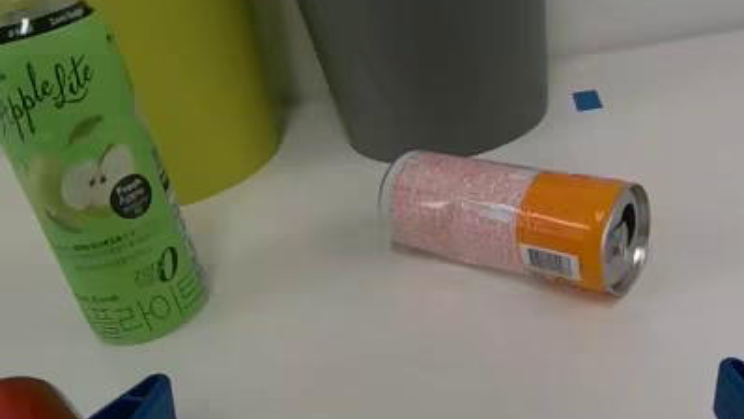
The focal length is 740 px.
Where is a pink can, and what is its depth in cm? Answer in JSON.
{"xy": [515, 221], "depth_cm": 34.8}
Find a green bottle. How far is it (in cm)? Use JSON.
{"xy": [96, 165], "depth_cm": 33.5}
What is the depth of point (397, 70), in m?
0.475
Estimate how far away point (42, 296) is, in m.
0.438
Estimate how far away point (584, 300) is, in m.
0.349
